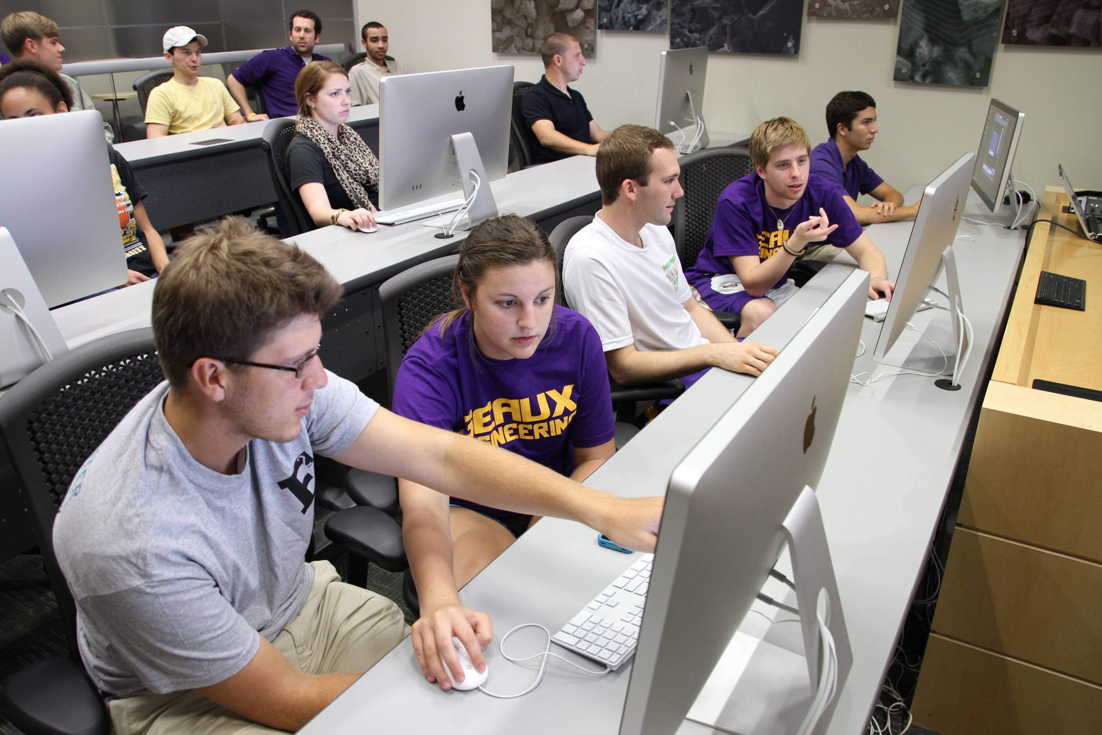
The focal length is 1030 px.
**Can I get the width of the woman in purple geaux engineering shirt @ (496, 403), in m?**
Best guess: 0.36 metres.

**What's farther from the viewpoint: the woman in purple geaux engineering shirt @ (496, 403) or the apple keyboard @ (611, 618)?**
It's the woman in purple geaux engineering shirt.

